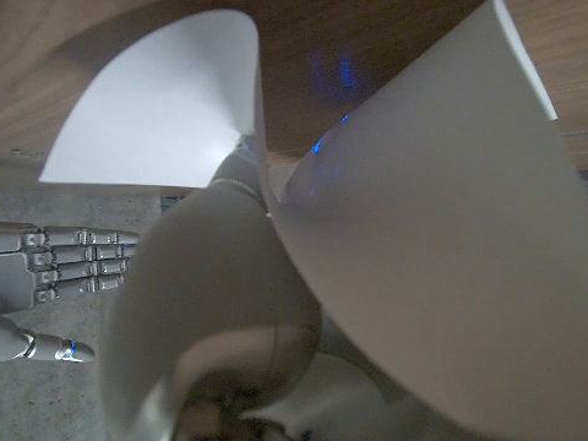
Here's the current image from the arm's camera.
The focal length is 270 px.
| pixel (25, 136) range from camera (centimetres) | 20 |
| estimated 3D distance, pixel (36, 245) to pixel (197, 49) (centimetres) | 32 |
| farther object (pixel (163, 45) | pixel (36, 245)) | pixel (36, 245) |
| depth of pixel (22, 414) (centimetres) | 60 |
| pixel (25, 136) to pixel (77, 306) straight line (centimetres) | 69 |
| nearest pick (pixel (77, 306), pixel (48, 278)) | pixel (48, 278) |
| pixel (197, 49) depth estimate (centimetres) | 10 |
